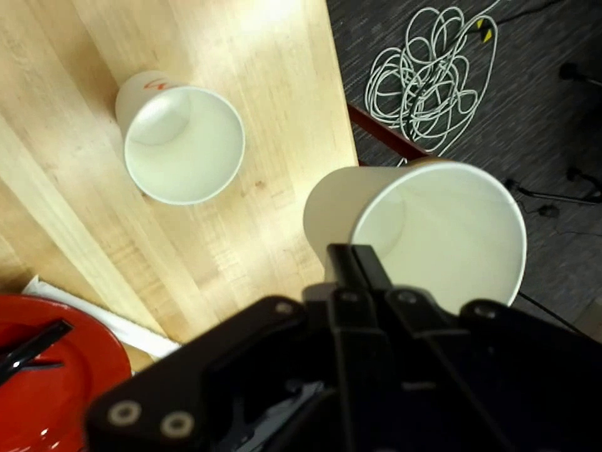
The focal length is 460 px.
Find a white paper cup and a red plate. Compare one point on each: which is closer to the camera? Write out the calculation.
White paper cup: at (421, 220), depth ~ 24.1 cm
Red plate: at (81, 370), depth ~ 44.4 cm
Comparison: 24.1 < 44.4
Closer: white paper cup
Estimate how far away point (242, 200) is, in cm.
43.7
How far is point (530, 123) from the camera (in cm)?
227.5
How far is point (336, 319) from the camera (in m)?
0.114
